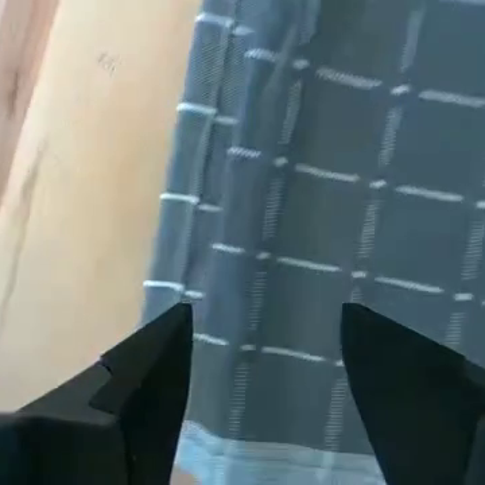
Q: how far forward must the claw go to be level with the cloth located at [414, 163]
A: 5.3 cm
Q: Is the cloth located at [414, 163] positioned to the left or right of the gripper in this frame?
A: right
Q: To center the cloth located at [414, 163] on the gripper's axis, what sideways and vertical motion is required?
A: right by 5.3 cm, up by 3.1 cm
